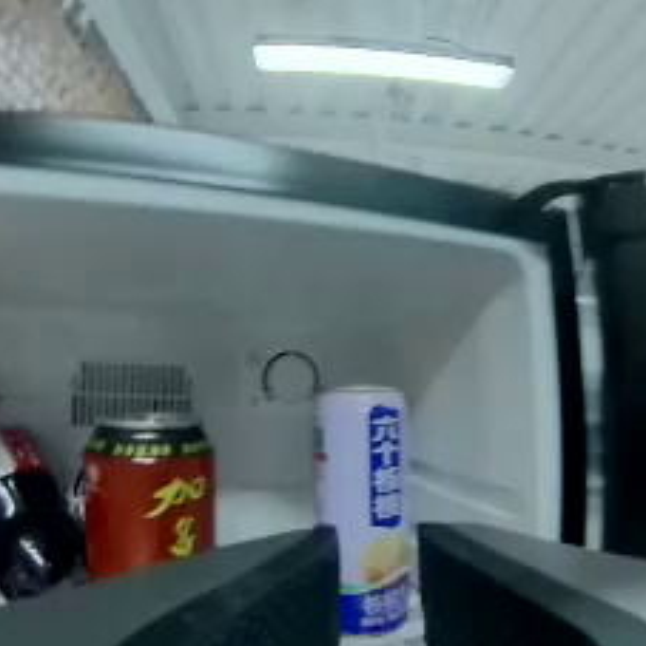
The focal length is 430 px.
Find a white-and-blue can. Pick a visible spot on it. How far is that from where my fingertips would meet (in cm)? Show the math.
Where the fingertips would meet: pixel (392, 510), depth ≈ 11.0 cm
White-and-blue can: pixel (362, 507), depth ≈ 23.1 cm
Ahead = object depth - fingertip depth = 23.1 - 11.0 = 12.1 cm
Right of the fingertips ≈ -0.8 cm
Down from the fingertips ≈ 5.7 cm
Distance = sqrt(ahead^2 + right^2 + down^2) = sqrt(12.1^2 + (-0.8)^2 + 5.7^2) = 13.4 cm
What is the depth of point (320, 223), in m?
0.160
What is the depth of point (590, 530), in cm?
18.7
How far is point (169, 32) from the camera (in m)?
2.062
